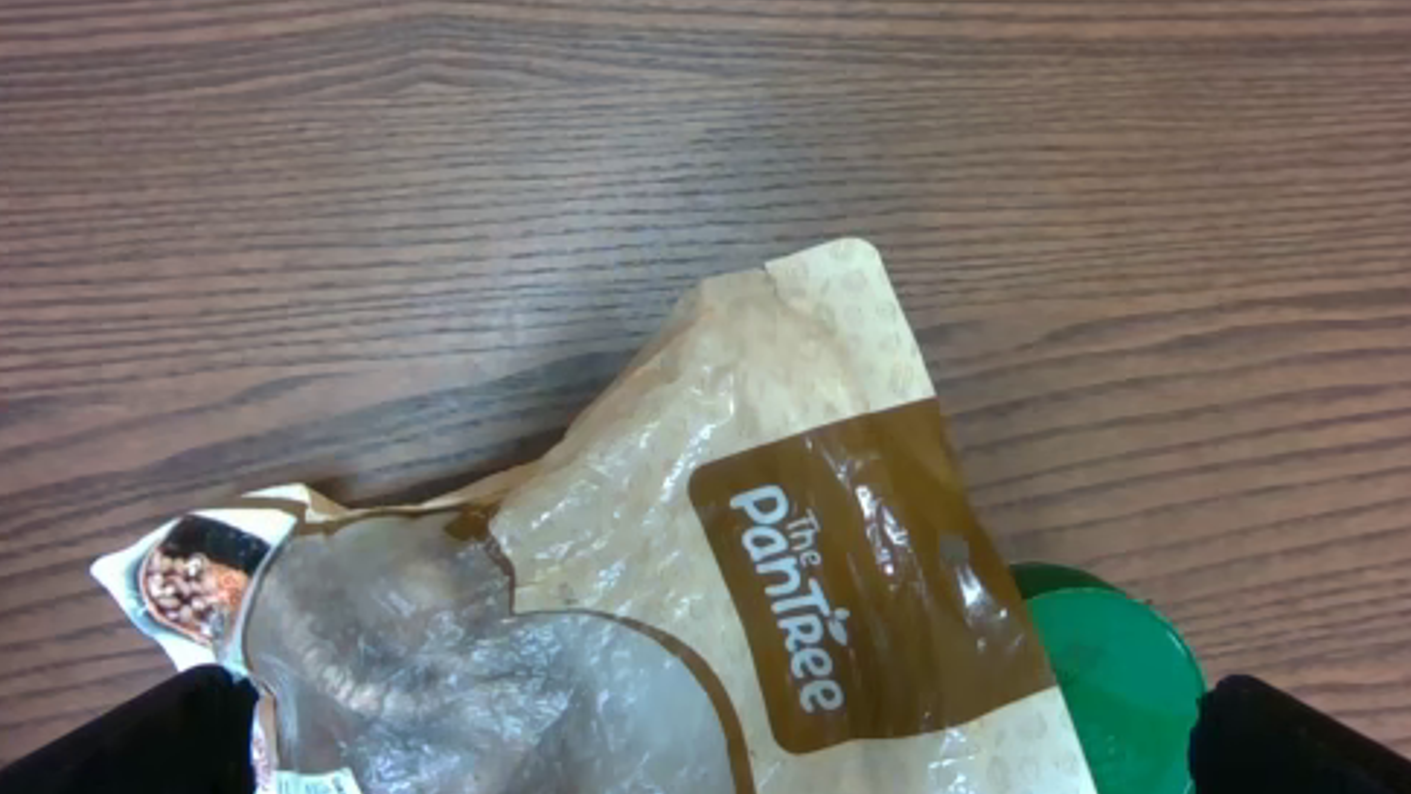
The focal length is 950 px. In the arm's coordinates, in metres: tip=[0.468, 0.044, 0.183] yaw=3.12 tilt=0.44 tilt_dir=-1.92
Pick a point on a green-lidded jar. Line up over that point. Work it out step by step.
Green-lidded jar: pixel (1124, 667)
Spot straight below the gripper: (667, 522)
Gap right in the picture ~ 0.101 m
Gap up in the picture ~ -0.031 m
Picture right, in the arm's axes = (cos(yaw), sin(yaw)) = (cos(3.12), sin(3.12)) = (-1.000, 0.022)
Picture up, in the arm's axes = (-sin(yaw), cos(yaw)) = (-0.022, -1.000)
Move = gap right * picture right + gap up * picture up = 0.101 * (-1.000, 0.022) + (-0.031) * (-0.022, -1.000) = (-0.100, 0.033) m
Goal = tip + move = (0.468, 0.044) + (-0.100, 0.033) = (0.368, 0.077) m
Length of the move = sqrt((-0.100)**2 + 0.033**2) = 0.105 m
Lined up already (within 0.02 m)? 0.105 >= 0.02, so no
